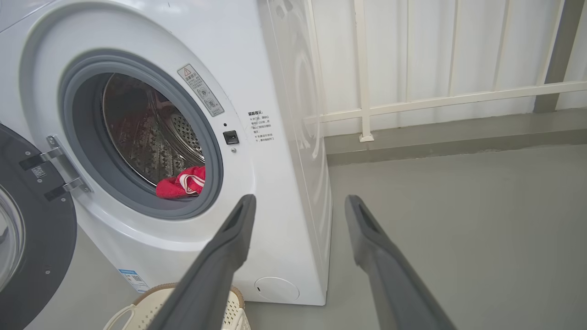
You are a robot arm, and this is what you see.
How far apart, point to point, are the point at (154,276) and the point at (318,55)? I need it in meters. Roughly is fine.
0.93
Measure the straight-line distance from the point at (300,309) to the point at (508,106). I need it in meters. Roughly is fine.
1.22
Work out how far the point at (508,106) is from the camera's viewpoint. I need it in meters. Roughly is fine.
0.98
Camera distance of the point at (175,135)? I need it in meters. Roughly is fine.
0.70
If you measured straight from the point at (258,273) to the point at (519,113) with a ruler, what would you get? I need it in meters. Roughly is fine.
1.31
So which is further, the point at (519,113) or the point at (300,309)?
point at (519,113)
The point at (258,273) — depth? I need it in meters. Roughly is fine.
0.48
